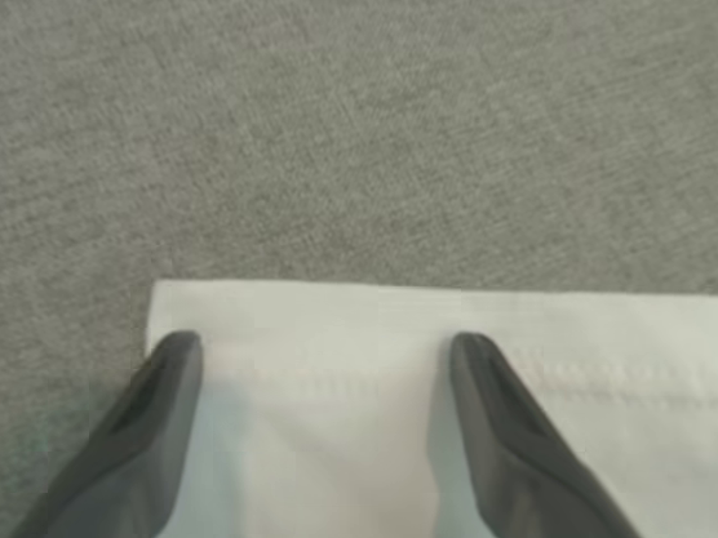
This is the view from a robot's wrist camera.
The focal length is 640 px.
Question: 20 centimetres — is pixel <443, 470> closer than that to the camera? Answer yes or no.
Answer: yes

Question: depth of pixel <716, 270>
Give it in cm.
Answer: 12.4 centimetres or so.

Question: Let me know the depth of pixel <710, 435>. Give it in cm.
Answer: Around 11.3 centimetres.

